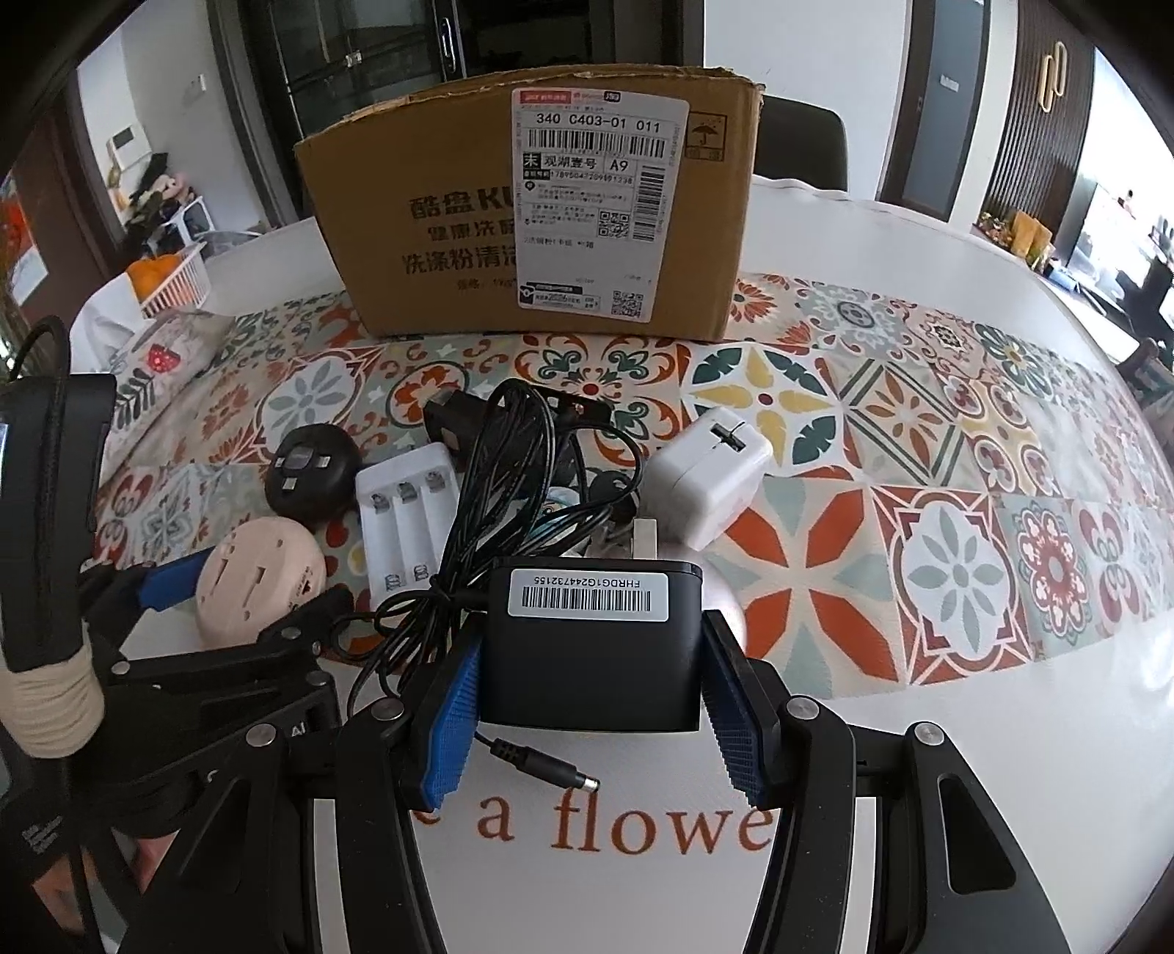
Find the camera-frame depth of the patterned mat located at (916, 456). Estimated at 19.9cm.
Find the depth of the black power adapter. Estimated at 9.9cm.
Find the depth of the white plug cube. Estimated at 14.5cm.
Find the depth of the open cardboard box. Estimated at 18.9cm.
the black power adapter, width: I'd estimate 5.1cm.
